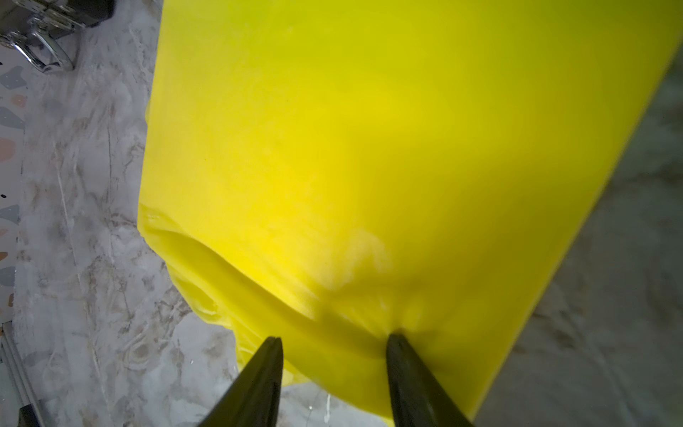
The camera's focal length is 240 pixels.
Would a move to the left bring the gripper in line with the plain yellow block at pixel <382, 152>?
No.
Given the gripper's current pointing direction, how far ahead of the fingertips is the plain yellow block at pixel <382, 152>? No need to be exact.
1 inch.
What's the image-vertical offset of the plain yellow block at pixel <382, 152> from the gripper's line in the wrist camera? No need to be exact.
Up 3 inches.
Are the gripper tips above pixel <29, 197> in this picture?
No.
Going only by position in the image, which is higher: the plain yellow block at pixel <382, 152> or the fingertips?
In the image, the plain yellow block at pixel <382, 152> appears higher than the fingertips.
